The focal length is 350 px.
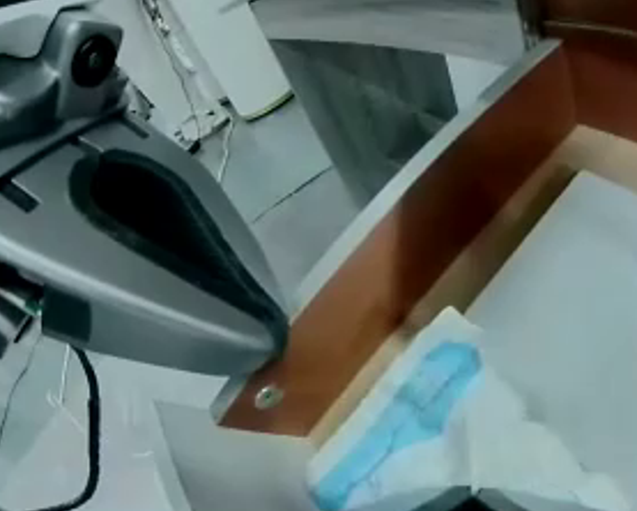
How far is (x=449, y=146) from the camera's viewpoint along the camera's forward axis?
136 mm

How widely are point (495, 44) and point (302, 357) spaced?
0.184 meters

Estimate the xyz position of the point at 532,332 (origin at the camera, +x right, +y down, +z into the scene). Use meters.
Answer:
(0.080, 0.029, 0.113)

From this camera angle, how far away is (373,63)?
70.5 cm

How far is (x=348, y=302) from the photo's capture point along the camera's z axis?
0.151 metres

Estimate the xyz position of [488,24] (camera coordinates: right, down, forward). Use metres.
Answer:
(0.075, -0.125, 0.155)

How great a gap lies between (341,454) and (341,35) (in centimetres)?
36.5

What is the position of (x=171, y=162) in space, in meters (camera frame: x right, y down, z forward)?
(-0.060, -0.037, 0.150)

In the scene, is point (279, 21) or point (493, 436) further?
point (279, 21)

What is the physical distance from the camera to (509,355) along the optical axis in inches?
4.56

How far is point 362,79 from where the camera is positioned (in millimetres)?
723

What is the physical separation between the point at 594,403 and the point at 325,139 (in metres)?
0.782

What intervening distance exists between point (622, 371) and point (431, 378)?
7.2cm

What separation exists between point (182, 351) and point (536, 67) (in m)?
0.180

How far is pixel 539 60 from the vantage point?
0.131 meters

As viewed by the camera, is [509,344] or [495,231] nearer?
[509,344]

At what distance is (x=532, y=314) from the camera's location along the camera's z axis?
117 millimetres

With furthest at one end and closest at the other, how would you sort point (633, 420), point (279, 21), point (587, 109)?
point (279, 21)
point (587, 109)
point (633, 420)

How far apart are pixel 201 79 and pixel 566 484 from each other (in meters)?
2.206

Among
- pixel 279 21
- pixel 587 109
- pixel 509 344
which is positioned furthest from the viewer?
pixel 279 21

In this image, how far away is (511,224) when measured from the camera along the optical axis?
0.510ft

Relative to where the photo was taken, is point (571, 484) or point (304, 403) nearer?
point (571, 484)

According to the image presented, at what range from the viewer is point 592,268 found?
4.23 inches
